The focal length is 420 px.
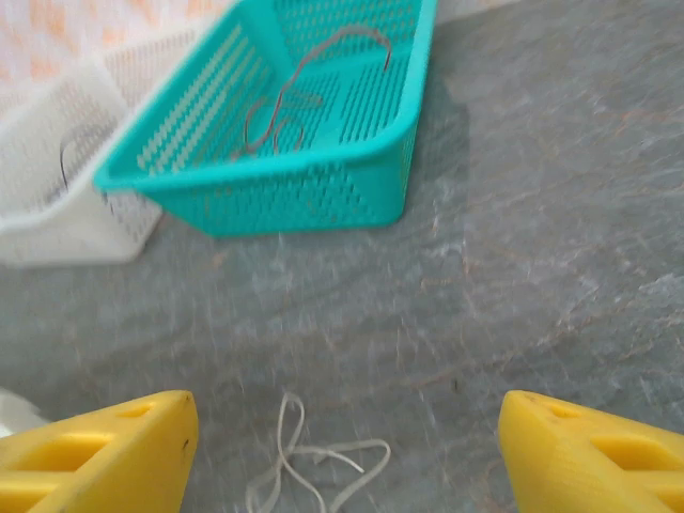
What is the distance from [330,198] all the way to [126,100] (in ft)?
1.612

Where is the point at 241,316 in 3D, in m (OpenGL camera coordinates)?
(-0.083, -0.050, -0.328)

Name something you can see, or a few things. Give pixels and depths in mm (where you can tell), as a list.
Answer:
- white cables (282, 459)
- teal basket (289, 182): 281 mm

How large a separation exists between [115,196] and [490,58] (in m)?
0.397

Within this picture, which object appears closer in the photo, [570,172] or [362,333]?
[362,333]

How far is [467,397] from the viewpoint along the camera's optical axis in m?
0.235

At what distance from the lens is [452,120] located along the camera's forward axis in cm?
39.3

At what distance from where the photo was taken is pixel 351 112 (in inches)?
17.95

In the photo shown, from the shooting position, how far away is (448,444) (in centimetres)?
22.3

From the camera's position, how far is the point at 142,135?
1.195ft

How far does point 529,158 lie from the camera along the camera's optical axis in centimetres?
33.1

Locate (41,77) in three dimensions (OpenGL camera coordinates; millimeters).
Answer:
(-469, 270, -636)

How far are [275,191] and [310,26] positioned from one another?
1.061ft

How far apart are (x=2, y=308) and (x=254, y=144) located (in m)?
0.326

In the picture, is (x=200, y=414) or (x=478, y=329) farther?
(x=200, y=414)

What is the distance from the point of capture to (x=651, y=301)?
234mm

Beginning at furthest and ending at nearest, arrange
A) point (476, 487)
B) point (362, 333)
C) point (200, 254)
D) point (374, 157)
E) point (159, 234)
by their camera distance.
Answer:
point (159, 234)
point (200, 254)
point (362, 333)
point (374, 157)
point (476, 487)

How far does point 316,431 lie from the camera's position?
0.825 ft
